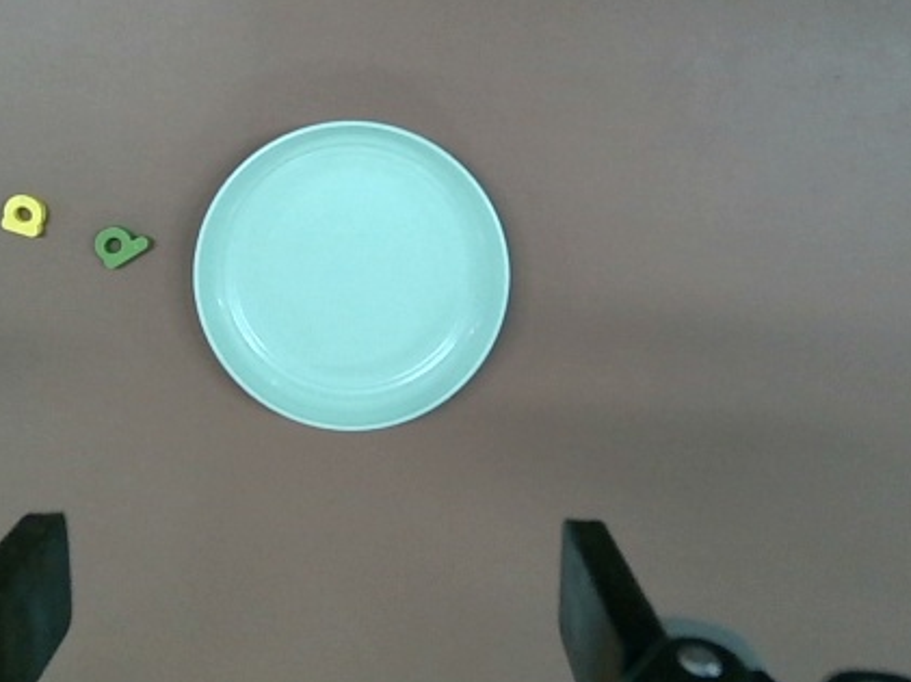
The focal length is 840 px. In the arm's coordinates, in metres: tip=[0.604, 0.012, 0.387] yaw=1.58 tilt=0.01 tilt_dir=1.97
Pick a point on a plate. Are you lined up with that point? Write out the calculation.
Plate: at (351, 256)
Spot straight below the gripper: (349, 258)
Offset right in the image ≈ 0.001 m
Offset up in the image ≈ 0.001 m
Image right, in the arm's axes = (cos(yaw), sin(yaw)) = (cos(1.58), sin(1.58)) = (-0.009, 1.000)
Image up, in the arm's axes = (-sin(yaw), cos(yaw)) = (-1.000, -0.009)
Move = offset right · image right + offset up · image up = 0.001 · (-0.009, 1.000) + 0.001 · (-1.000, -0.009) = (-0.001, 0.001) m
Target = tip + move = (0.604, 0.012) + (-0.001, 0.001) = (0.603, 0.013) m
Length of the move = √((-0.001)² + 0.001²) = 0.001 m
Lined up (within 0.02 m)? 0.001 < 0.02, so yes
